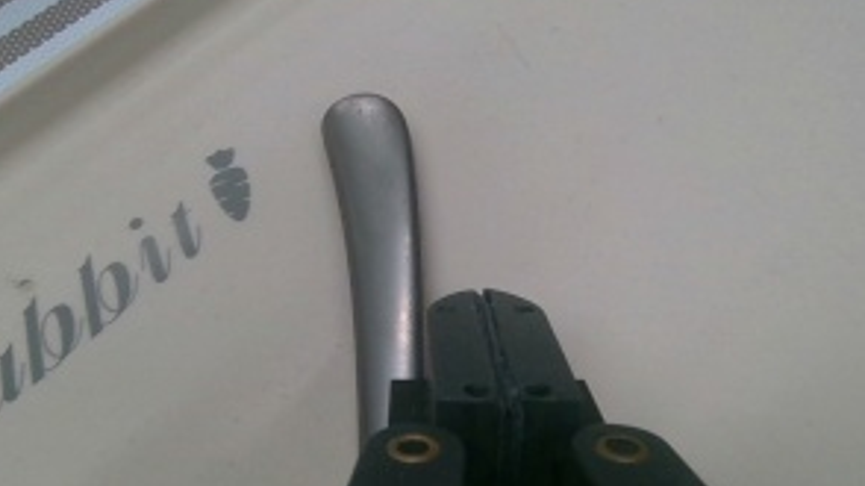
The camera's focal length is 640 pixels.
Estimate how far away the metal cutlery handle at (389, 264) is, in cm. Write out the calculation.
Actual size ≈ 1.4 cm
Edge pixels: (348, 270), (418, 261)
Apparent size = √((418 − 348)² + (270 − 261)²) = 71 px
Distance = focal length × actual size / apparent size = 640 × 1.4 / 71 = 12.6 cm
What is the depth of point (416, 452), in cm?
7.1
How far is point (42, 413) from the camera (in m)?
0.12
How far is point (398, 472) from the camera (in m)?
0.07
